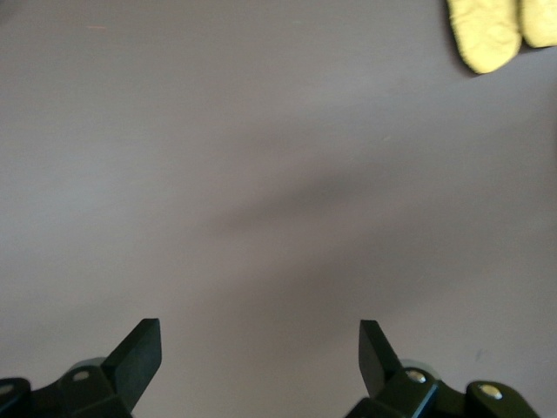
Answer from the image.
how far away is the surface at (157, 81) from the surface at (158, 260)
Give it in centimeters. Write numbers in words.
twenty centimetres

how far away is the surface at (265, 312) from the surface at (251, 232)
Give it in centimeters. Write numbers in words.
ten centimetres

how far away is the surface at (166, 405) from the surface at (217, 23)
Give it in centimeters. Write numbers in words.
forty-six centimetres

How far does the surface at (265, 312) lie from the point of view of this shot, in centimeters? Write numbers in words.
forty-three centimetres

